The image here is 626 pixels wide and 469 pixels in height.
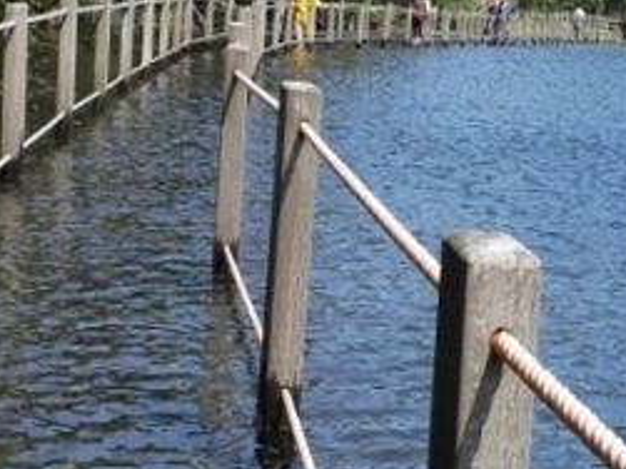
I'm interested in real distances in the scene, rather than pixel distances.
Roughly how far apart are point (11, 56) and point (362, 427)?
479cm

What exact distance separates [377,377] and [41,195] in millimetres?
4224

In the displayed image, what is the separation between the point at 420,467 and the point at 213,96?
13679 millimetres

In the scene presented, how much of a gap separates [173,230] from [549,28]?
5480 cm

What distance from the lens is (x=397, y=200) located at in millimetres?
13350

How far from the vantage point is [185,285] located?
8.84 m

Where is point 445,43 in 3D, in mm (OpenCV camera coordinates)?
(3696, -5359, 45166)

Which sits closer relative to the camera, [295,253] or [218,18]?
[295,253]

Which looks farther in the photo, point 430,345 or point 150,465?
point 430,345

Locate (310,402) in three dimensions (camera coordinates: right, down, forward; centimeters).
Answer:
(-1, 73, 707)

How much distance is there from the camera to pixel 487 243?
2.79m

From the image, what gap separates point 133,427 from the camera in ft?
20.7

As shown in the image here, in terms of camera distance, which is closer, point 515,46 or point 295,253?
point 295,253

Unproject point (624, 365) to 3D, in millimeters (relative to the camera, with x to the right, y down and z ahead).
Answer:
(1655, 700, 8534)

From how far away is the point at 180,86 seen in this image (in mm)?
20434

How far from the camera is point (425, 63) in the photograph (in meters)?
34.3

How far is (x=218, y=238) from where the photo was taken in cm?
871

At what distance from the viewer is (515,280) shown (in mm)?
2749

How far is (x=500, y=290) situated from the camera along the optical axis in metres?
2.75

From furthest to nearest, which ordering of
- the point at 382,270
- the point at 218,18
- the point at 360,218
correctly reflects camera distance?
1. the point at 218,18
2. the point at 360,218
3. the point at 382,270

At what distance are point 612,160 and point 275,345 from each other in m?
13.4

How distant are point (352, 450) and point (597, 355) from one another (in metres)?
2.67

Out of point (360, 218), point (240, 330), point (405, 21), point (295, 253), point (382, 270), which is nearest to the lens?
point (295, 253)
